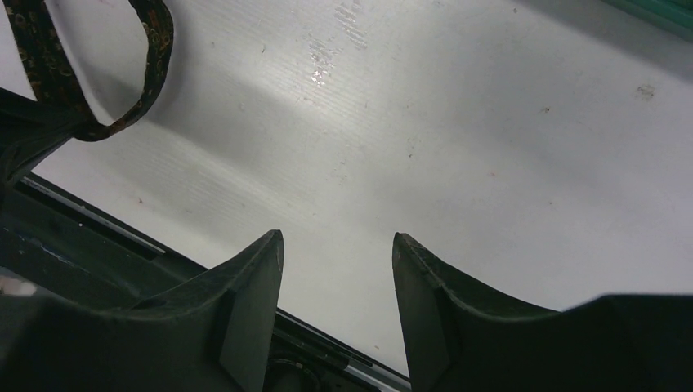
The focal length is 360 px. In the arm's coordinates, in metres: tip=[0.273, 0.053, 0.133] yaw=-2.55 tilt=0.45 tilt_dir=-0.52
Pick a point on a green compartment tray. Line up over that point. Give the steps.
Green compartment tray: at (670, 20)
Where the gripper would land: (375, 144)
Error right in the image ≈ 0.155 m
Error up in the image ≈ 0.082 m
Image right, in the arm's axes = (cos(yaw), sin(yaw)) = (cos(-2.55), sin(-2.55)) = (-0.830, -0.558)
Image up, in the arm's axes = (-sin(yaw), cos(yaw)) = (0.558, -0.830)
Move = error right * image right + error up * image up = 0.155 * (-0.830, -0.558) + 0.082 * (0.558, -0.830) = (-0.083, -0.155) m
Target = tip + move = (0.273, 0.053) + (-0.083, -0.155) = (0.190, -0.102) m
Length of the move = sqrt((-0.083)^2 + (-0.155)^2) = 0.176 m
Lined up already (within 0.02 m)? 0.176 >= 0.02, so no
